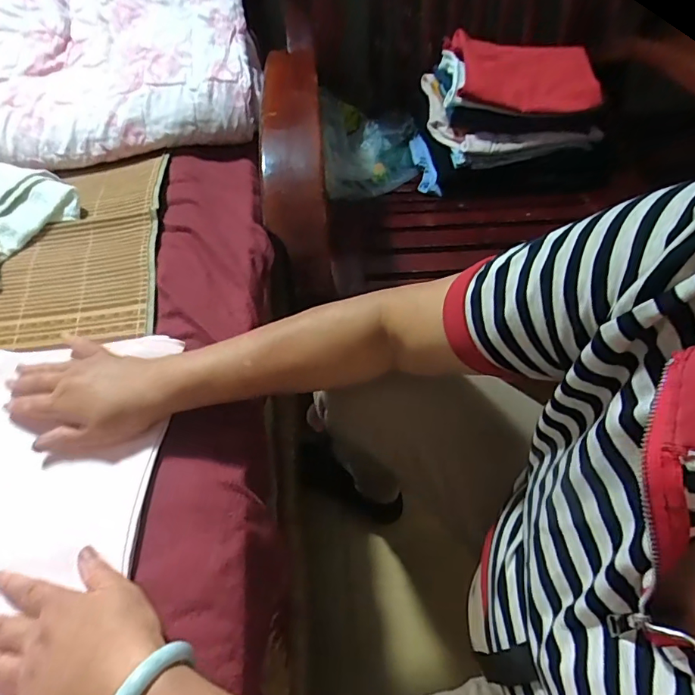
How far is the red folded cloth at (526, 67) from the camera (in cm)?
83.7
